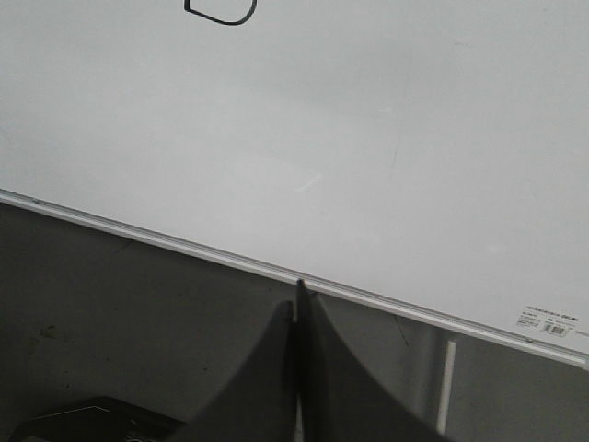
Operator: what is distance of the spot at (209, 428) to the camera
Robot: 0.064 m
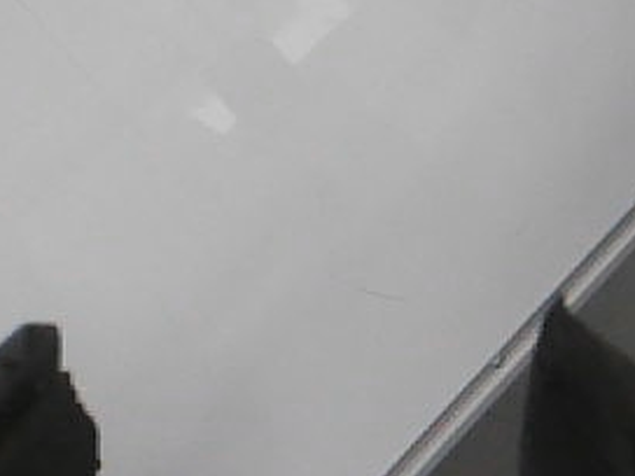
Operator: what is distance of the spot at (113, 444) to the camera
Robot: 0.337 m
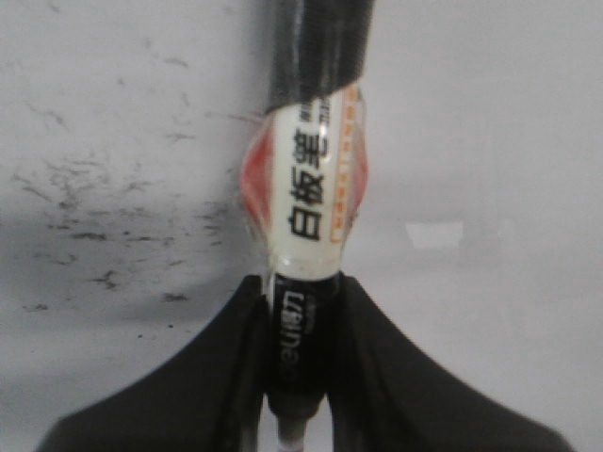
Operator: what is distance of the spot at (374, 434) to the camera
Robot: 0.057 m
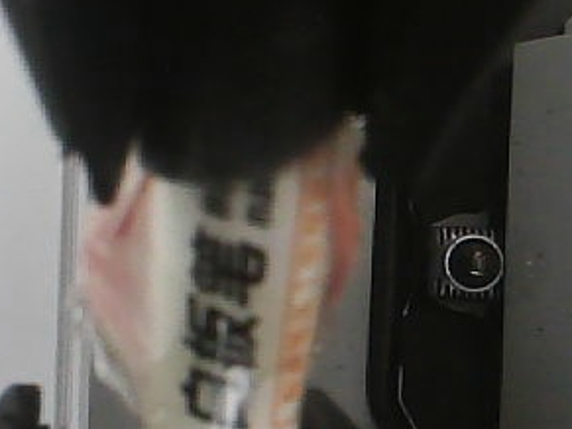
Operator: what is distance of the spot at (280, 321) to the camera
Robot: 0.084 m
